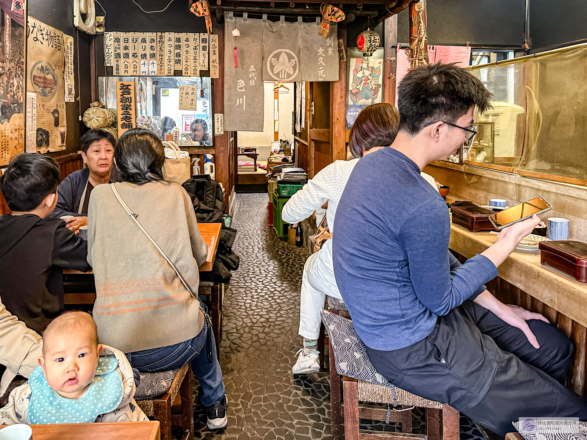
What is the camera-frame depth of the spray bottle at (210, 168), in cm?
606.2
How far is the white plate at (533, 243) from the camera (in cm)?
231.1
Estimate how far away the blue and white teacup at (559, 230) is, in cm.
227.9
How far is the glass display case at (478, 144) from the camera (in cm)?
374.4
